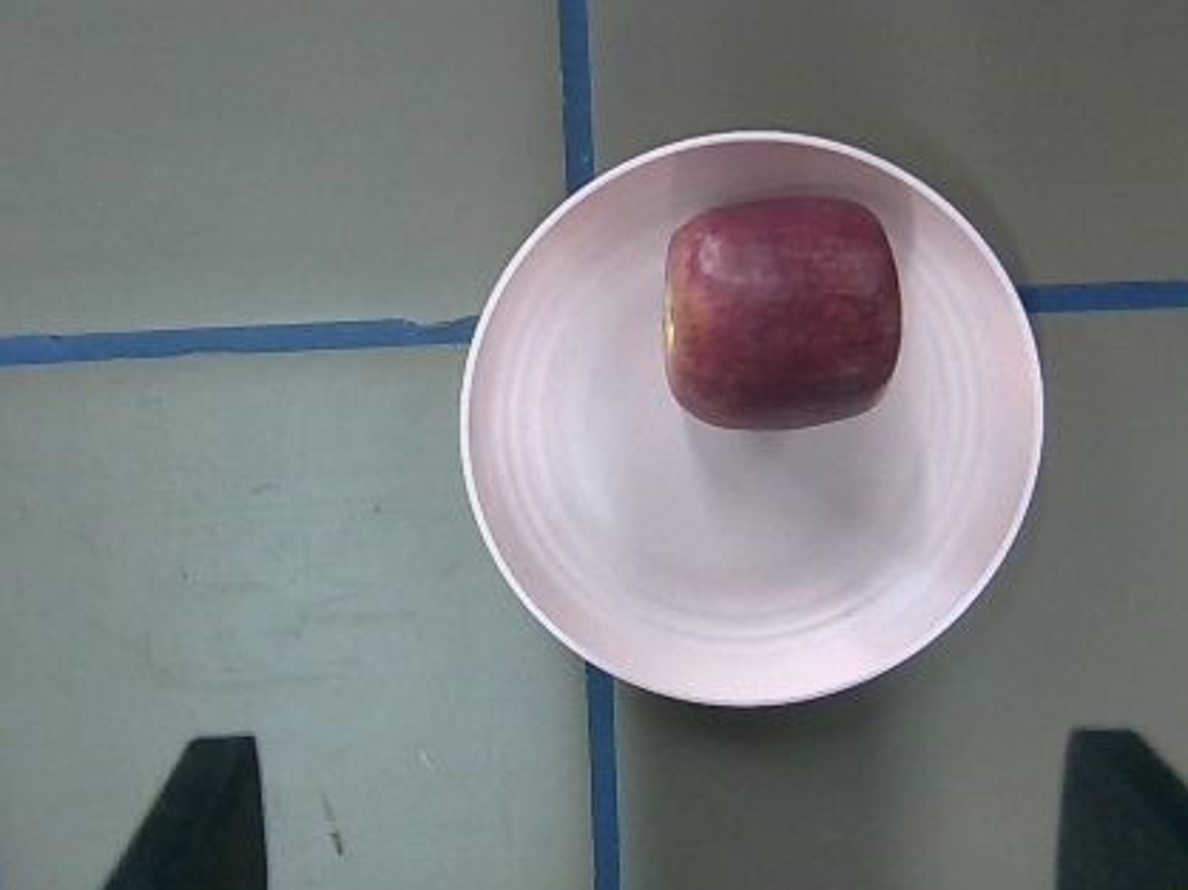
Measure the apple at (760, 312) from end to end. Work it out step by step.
Actual size: about 6.9 cm
Edges: (666, 312), (899, 312)
Size in pixels = 899 - 666 = 233 px
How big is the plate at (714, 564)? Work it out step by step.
Actual size: about 19.6 cm
Edges: (461, 417), (1041, 417)
Size in pixels = 1041 - 461 = 580 px
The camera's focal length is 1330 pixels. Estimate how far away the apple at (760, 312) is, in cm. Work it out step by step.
Distance = focal length * actual size / size in pixels = 1330 * 6.9 / 233 = 39.4 cm
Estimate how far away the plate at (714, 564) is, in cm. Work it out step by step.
Distance = focal length * actual size / size in pixels = 1330 * 19.6 / 580 = 44.9 cm
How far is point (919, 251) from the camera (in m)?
0.449
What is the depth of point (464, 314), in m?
0.470
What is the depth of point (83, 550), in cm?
48.4
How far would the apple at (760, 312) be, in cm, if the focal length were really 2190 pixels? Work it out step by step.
Distance = focal length * actual size / size in pixels = 2190 * 6.9 / 233 = 64.9 cm
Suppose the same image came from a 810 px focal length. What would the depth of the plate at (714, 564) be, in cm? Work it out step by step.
Distance = focal length * actual size / size in pixels = 810 * 19.6 / 580 = 27.4 cm
